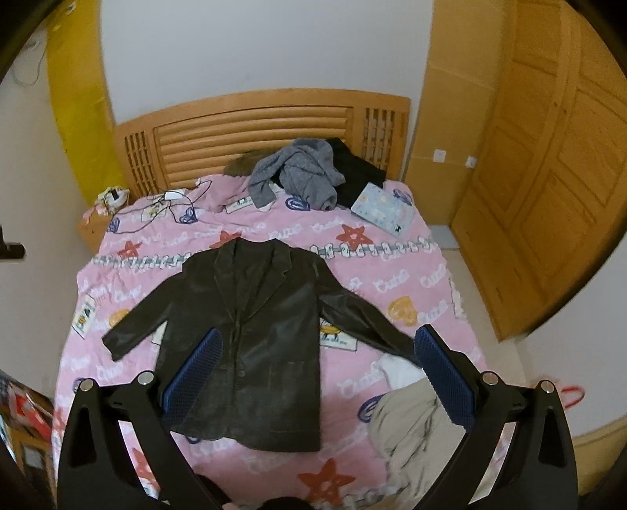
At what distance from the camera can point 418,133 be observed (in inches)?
48.87

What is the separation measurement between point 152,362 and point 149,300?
0.267 metres

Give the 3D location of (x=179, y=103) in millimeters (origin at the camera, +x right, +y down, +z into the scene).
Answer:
(-769, -909, 1012)

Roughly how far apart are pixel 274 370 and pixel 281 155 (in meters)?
0.914

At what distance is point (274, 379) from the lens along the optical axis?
662 millimetres

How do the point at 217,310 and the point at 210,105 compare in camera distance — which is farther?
the point at 210,105

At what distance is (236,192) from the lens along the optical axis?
1129 millimetres

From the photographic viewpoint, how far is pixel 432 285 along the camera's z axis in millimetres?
912

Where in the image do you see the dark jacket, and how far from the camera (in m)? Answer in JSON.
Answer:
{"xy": [251, 334], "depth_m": 0.751}

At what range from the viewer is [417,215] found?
3.867 feet

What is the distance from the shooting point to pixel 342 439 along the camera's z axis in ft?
1.853

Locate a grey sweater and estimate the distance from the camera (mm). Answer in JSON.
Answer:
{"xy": [298, 177], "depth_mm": 1079}

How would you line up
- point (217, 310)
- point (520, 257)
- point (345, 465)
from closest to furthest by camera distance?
1. point (345, 465)
2. point (217, 310)
3. point (520, 257)

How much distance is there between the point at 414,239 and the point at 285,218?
0.609 meters

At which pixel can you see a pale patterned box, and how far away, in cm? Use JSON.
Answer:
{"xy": [382, 210], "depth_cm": 117.0}

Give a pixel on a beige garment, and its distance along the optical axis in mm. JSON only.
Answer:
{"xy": [408, 436], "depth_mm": 526}

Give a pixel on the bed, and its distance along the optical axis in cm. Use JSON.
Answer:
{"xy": [423, 275], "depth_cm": 94.5}

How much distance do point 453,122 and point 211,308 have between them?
165.7cm

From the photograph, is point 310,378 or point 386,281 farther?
point 386,281

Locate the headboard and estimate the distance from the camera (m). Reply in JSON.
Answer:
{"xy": [251, 122], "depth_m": 1.134}

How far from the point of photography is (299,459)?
52.3cm

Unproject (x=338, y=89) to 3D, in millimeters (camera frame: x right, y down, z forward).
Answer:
(126, -911, 1042)

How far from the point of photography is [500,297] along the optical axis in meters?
1.189
